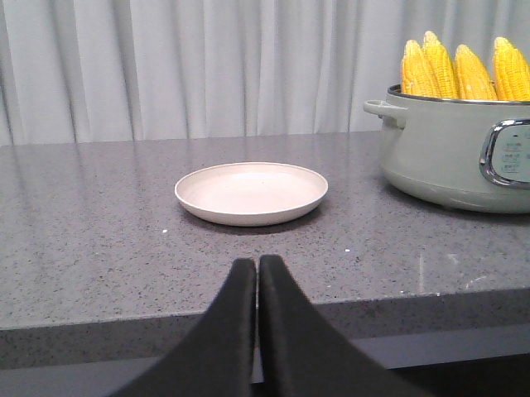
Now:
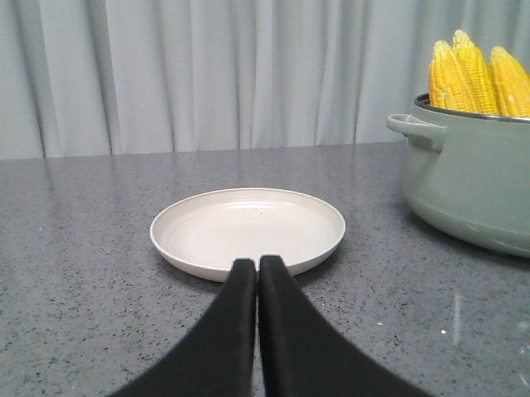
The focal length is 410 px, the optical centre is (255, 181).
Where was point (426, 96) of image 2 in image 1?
[399, 86]
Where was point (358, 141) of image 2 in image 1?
[351, 130]
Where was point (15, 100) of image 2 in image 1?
[51, 92]
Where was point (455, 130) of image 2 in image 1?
[413, 110]
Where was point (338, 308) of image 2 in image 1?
[317, 241]
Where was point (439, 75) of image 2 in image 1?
[408, 68]
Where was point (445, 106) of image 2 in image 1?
[412, 93]
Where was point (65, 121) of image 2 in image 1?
[95, 111]
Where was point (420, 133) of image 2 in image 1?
[387, 114]
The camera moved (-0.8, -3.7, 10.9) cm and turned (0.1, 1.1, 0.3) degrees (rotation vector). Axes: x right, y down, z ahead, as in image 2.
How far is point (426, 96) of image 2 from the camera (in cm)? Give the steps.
In image 1: (399, 86)
Lens distortion: small
Corrected for the turn = (399, 86) rotated by (-0.1, -1.1, -0.3) degrees = (390, 87)
Parallax in x = 390 − 426 = -36 px
Pixels from centre = 390 − 255 = 135 px
Depth = (focal length × move right − pixels from centre × move ahead) / parallax = (410 × (-0.8) − 135 × 10.9) / (-36) = (-328 − 1471.5) / (-36) = -1799.5 / (-36) = 50.0 cm
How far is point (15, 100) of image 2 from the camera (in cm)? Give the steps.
In image 1: (51, 92)
Lens distortion: small
Corrected for the turn = (51, 92) rotated by (-0.1, -1.1, -0.3) degrees = (41, 93)
Parallax in x = 41 − 15 = 26 px
Pixels from centre = 41 − 255 = -214 px
Depth = (focal length × move right − pixels from centre × move ahead) / parallax = (410 × (-0.8) − (-214) × 10.9) / 26 = (-328 − (-2332.6)) / 26 = 2004.6 / 26 = 77.1 cm
